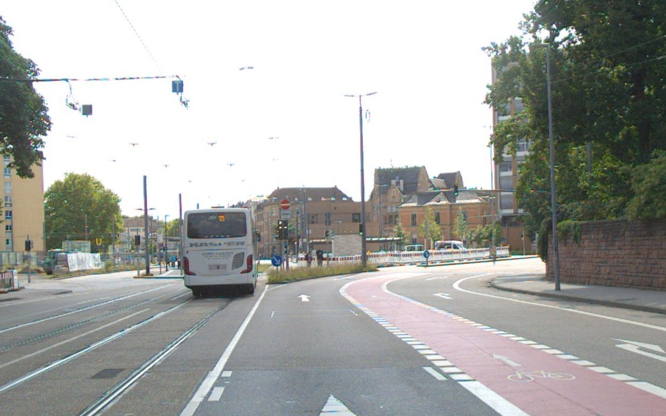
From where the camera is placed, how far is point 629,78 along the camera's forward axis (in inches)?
1455

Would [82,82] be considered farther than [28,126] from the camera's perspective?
No

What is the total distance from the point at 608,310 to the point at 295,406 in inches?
594

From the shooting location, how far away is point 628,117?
117 ft

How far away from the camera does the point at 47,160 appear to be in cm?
3774

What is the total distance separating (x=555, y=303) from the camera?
25.5 metres

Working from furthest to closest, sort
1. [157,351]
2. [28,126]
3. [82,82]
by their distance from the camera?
1. [28,126]
2. [82,82]
3. [157,351]

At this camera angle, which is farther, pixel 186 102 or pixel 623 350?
pixel 186 102

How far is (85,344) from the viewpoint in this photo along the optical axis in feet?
54.7

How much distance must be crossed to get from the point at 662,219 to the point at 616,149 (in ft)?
30.7

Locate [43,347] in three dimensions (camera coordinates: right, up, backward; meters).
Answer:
(-5.18, -2.39, -16.24)

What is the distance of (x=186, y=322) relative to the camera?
70.7 ft

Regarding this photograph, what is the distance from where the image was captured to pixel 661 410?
831 centimetres

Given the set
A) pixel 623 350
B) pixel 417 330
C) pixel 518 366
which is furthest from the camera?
pixel 417 330

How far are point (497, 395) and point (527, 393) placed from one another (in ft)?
1.15

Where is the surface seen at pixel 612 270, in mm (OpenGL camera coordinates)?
(10414, -2225, -33353)

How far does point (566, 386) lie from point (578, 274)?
28.5 metres

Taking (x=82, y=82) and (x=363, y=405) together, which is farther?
(x=82, y=82)

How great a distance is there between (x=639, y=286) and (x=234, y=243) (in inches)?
568

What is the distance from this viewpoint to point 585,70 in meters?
37.9

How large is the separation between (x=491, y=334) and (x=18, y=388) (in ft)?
27.4

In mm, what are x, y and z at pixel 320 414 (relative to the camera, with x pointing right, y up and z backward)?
(-124, -1888, -8638)

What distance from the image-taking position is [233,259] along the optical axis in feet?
109
